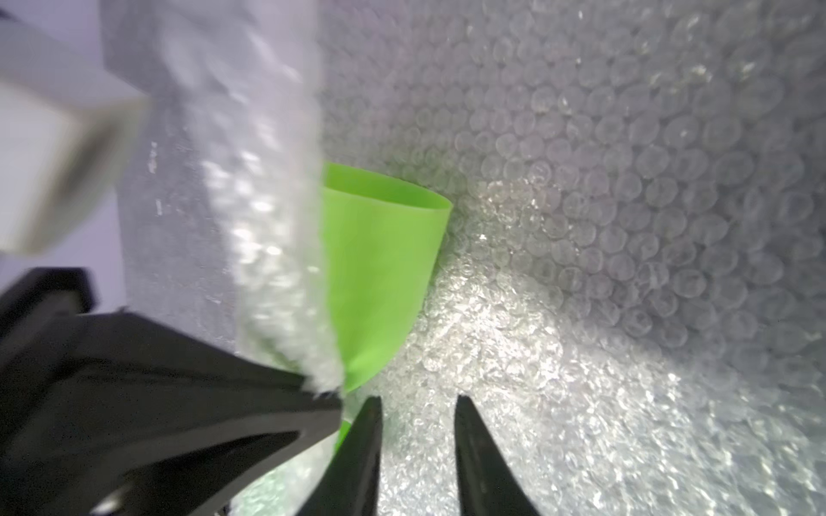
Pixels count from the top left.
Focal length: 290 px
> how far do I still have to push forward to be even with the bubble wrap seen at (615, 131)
2.3 inches.
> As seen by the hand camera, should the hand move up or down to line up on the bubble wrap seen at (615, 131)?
Up.
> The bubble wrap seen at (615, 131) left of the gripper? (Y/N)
N.
